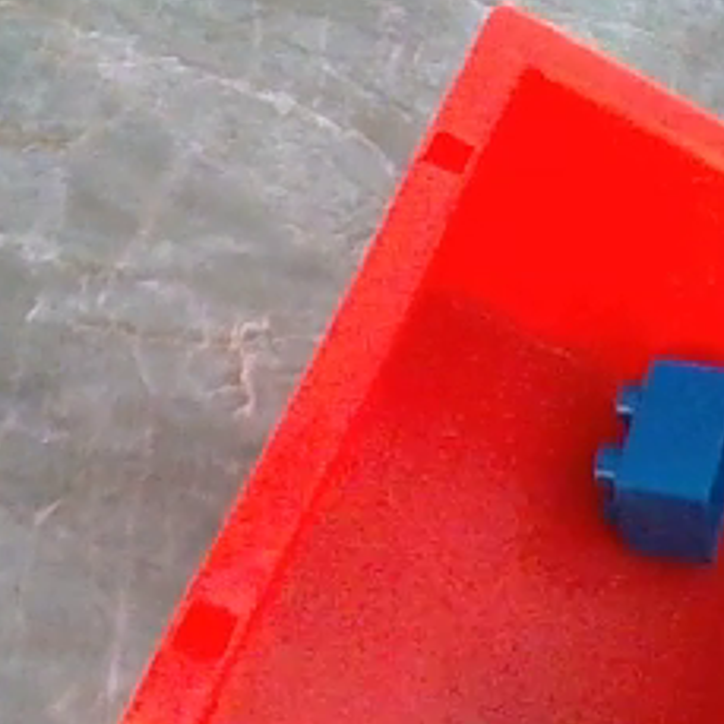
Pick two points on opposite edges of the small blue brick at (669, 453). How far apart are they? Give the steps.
True size ≈ 4.4 cm
Edge pixels: (654, 560), (683, 360)
Apparent size = √((683 - 654)² + (560 - 360)²) = 202 px
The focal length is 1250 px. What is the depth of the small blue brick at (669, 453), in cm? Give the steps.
Distance = focal length × true size / apparent size = 1250 × 4.4 / 202 = 27.2 cm
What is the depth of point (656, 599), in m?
0.271
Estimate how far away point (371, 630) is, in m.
0.252
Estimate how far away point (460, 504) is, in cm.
26.7
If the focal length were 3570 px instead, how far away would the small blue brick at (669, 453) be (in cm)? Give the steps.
Distance = focal length × true size / apparent size = 3570 × 4.4 / 202 = 77.8 cm
